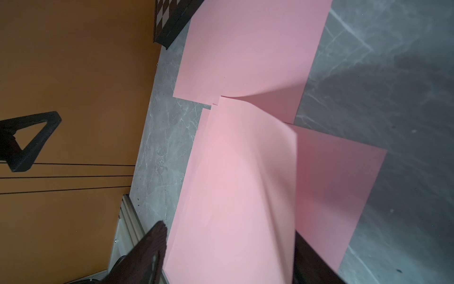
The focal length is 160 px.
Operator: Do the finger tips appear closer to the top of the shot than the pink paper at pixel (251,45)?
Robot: no
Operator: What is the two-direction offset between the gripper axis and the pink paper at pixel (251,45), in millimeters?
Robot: right by 39 millimetres; up by 97 millimetres
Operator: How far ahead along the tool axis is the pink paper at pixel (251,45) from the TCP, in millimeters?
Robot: 191 millimetres
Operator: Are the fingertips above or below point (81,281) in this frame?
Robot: above
